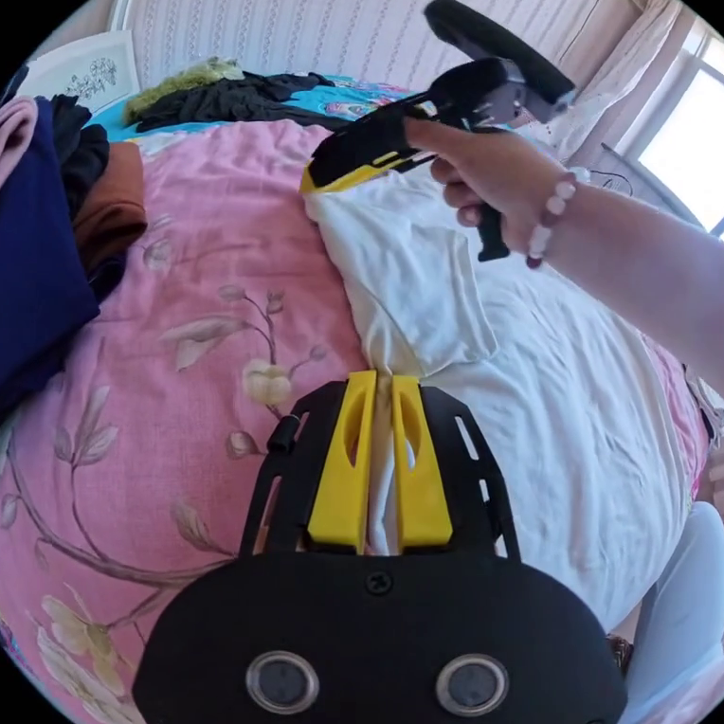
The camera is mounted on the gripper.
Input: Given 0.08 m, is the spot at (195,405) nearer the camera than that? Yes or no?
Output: No.
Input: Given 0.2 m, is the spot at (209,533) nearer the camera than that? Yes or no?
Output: Yes.
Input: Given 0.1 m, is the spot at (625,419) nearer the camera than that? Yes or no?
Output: No.
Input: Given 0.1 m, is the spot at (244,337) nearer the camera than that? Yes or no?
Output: No.
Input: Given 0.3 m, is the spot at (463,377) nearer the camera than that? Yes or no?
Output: Yes.
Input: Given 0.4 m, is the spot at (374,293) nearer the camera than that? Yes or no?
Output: Yes.
